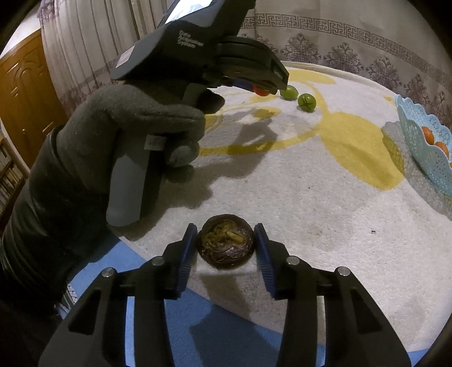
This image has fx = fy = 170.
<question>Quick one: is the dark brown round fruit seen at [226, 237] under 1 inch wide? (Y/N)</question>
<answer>N.</answer>
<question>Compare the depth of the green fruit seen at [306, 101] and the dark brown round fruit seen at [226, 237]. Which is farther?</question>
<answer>The green fruit.</answer>
